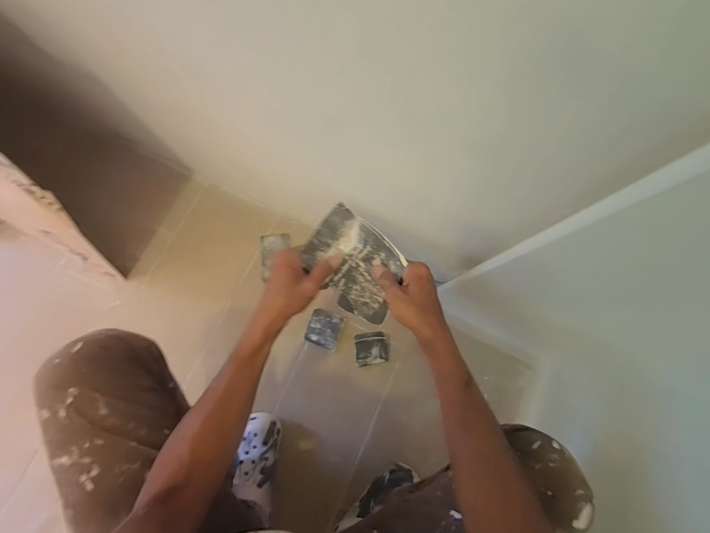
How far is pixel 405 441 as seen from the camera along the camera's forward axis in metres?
0.620

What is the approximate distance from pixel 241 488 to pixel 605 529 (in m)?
0.566

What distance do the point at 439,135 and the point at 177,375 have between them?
81.0 cm

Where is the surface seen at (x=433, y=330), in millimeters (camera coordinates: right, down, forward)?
(94, 76, 358)

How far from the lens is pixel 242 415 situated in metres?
0.383

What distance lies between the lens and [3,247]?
0.750 m

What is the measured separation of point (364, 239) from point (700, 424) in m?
0.425

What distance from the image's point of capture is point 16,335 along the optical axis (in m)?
0.707

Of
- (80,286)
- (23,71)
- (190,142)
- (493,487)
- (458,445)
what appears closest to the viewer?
(493,487)

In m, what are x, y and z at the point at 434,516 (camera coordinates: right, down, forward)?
(0.097, 0.307, 0.369)

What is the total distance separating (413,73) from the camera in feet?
2.221

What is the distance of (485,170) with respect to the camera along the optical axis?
683mm

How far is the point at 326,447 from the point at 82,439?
1.432 ft

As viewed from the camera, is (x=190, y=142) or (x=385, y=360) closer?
(x=385, y=360)

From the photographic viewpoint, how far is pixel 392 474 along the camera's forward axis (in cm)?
59.1

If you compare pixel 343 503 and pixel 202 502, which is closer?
pixel 202 502

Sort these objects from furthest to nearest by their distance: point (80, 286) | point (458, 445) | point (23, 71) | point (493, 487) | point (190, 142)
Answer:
point (190, 142) → point (80, 286) → point (23, 71) → point (458, 445) → point (493, 487)

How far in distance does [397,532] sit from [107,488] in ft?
1.143

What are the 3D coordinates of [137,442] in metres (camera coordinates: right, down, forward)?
(-0.258, 0.207, 0.355)

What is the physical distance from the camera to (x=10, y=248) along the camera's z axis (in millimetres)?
752

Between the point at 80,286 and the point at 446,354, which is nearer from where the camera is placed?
the point at 446,354

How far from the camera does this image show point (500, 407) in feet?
2.117

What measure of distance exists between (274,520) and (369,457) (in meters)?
0.211
